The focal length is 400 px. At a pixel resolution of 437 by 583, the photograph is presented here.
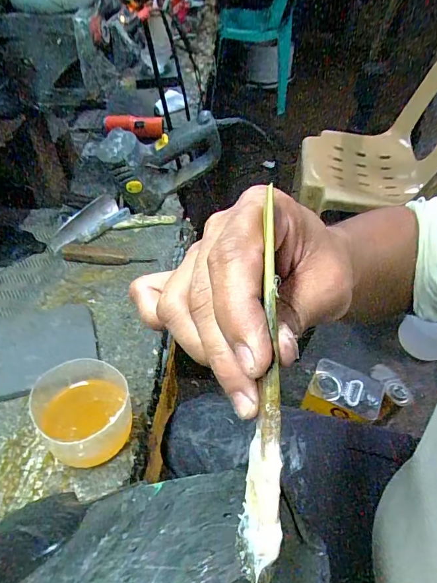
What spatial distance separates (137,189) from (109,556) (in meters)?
0.614

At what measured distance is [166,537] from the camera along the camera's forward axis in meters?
0.164

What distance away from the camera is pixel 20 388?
467mm

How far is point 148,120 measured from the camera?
33.57 inches

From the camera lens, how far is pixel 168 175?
28.17 inches

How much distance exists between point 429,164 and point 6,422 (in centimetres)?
112.0

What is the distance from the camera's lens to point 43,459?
1.357 ft

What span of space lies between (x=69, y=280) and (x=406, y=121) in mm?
1110

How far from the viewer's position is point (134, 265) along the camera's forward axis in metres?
0.612

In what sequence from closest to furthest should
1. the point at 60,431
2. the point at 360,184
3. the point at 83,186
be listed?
the point at 60,431, the point at 83,186, the point at 360,184

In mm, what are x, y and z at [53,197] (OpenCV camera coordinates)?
(-294, -168, 718)

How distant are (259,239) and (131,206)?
1.965 feet

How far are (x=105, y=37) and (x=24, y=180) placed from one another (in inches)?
10.69

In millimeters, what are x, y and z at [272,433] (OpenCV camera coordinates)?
(19, 50, 137)

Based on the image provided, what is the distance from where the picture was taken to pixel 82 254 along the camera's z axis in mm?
621

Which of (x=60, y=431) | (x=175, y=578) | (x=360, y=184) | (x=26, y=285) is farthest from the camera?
(x=360, y=184)

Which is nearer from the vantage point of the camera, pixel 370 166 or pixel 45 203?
pixel 45 203

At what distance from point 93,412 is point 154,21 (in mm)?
745

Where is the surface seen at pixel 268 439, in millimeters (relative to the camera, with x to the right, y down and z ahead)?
(17, 52, 138)

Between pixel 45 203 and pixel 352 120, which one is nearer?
pixel 45 203

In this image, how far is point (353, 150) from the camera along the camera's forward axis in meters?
1.221

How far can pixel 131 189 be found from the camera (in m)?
0.695

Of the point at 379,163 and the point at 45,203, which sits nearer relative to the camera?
the point at 45,203
